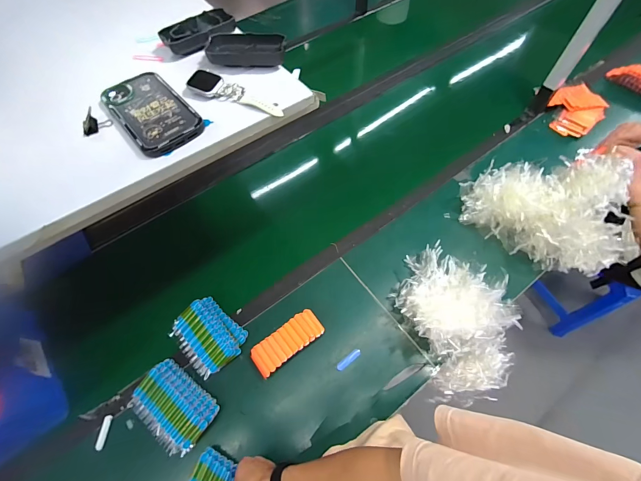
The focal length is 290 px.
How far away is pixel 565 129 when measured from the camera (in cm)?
100.9

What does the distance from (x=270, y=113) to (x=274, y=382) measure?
22.30 inches

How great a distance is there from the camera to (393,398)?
2.063 feet

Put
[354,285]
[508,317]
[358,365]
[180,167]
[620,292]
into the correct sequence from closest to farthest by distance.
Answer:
[180,167]
[508,317]
[358,365]
[354,285]
[620,292]

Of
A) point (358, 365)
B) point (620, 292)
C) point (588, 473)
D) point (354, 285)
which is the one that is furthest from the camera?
point (620, 292)

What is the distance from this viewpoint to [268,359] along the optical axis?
641mm

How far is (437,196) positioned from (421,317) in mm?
414

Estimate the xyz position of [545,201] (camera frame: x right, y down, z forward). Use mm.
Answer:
(530, -92, 689)

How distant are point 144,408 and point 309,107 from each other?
673mm

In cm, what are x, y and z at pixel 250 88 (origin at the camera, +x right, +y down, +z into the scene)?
(-9.6, -20.8, 40.1)

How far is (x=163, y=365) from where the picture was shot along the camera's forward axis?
65.0cm

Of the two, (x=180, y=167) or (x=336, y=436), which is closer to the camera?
(x=180, y=167)

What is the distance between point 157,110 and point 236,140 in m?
0.11

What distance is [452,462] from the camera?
10.62 inches

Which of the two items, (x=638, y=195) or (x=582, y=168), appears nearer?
(x=582, y=168)

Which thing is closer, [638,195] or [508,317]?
[508,317]

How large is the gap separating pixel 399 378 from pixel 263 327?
1.100 feet

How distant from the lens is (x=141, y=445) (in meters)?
0.63

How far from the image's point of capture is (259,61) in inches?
16.08

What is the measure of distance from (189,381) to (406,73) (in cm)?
128.5

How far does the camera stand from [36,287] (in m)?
0.71

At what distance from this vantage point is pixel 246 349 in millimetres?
688

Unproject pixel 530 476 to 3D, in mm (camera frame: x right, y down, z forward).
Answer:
(157, 176, 219)
